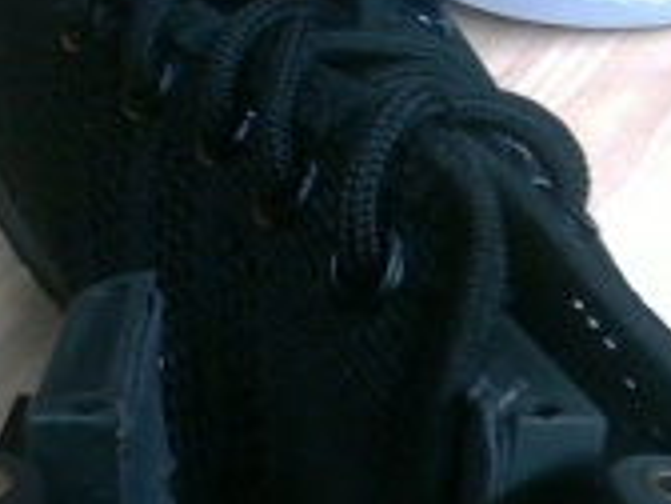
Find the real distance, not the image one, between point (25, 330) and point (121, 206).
7.1 cm
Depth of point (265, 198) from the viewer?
10.0 cm
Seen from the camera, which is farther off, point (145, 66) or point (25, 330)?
Point (25, 330)
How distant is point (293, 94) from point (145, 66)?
2.5 cm
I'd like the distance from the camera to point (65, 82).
13.5 cm
